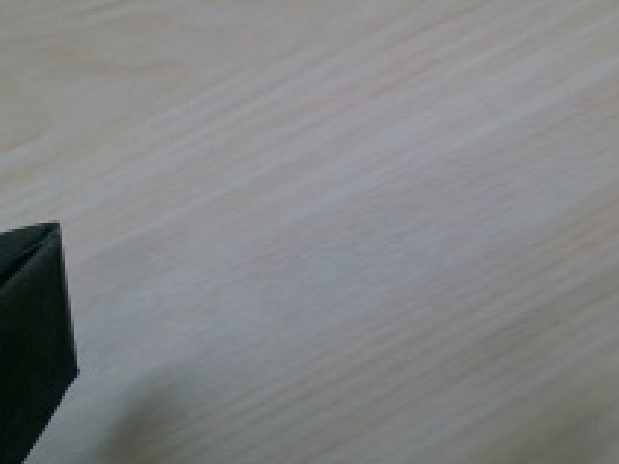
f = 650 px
The real-world distance between pixel (531, 87) and pixel (245, 171) is approximately 71 millimeters.
The z-distance from the camera to pixel (93, 316) is 129 millimeters.
Pixel (245, 171) lies at roughly 144 millimeters from the camera.
Along the camera's viewing axis, pixel (379, 248) is 135 millimeters out.
Out of pixel (310, 138) and pixel (254, 385), closest to the camera is pixel (254, 385).
Pixel (379, 248) and pixel (254, 385) sit about 38 millimeters from each other.
From the look of it, pixel (102, 114) is 151 millimeters from the camera.
